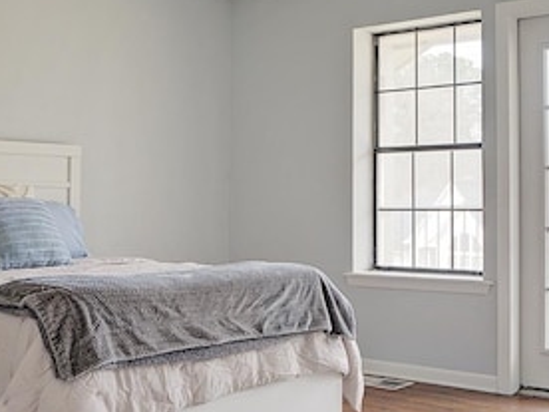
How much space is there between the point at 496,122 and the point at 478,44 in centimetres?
56

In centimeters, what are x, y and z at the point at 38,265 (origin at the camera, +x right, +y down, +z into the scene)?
(-107, 27, 417)

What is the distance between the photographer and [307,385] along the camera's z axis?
3.68m

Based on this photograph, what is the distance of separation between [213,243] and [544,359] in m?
2.41

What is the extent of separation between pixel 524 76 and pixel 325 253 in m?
1.71

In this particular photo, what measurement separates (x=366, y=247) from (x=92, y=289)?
9.21 feet

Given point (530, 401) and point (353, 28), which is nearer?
point (530, 401)

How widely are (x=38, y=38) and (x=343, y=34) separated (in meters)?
1.82

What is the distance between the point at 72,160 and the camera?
5218 millimetres

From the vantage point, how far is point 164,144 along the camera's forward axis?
227 inches

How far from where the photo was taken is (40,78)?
16.8 feet

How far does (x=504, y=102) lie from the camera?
4.73m

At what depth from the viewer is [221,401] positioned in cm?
332

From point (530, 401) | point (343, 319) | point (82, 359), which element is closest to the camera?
point (82, 359)

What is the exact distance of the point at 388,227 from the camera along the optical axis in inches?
217

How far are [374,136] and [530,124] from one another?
1.13 m

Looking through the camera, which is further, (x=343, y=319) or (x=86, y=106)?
(x=86, y=106)

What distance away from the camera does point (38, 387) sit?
2843 mm

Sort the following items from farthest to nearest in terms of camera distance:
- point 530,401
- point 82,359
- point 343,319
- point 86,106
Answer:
1. point 86,106
2. point 530,401
3. point 343,319
4. point 82,359

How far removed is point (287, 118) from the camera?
229 inches

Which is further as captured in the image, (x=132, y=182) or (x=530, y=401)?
(x=132, y=182)

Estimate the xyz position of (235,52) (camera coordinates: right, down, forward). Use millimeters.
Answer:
(-266, -1071, 6151)

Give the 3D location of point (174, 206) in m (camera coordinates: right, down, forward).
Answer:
(-0.65, 0.00, 5.83)
